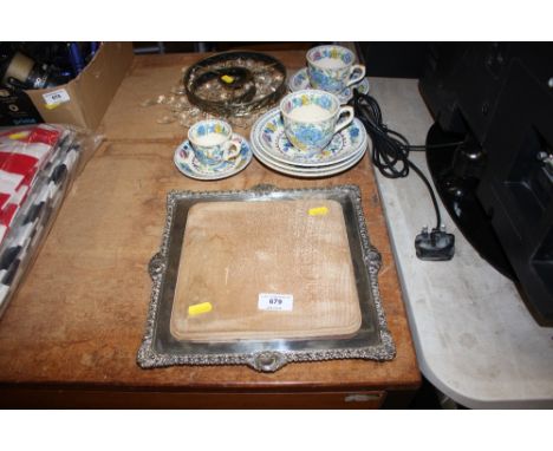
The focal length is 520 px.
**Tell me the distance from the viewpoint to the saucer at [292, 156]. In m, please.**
roughly 0.756 metres

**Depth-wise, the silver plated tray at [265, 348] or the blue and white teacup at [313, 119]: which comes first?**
the silver plated tray

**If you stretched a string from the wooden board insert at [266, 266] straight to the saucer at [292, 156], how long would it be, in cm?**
roughly 18.6 centimetres

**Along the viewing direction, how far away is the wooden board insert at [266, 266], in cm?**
roughly 65.5 centimetres

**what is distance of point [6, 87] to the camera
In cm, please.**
roughly 79.1 centimetres

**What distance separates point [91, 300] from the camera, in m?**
roughly 0.649 metres

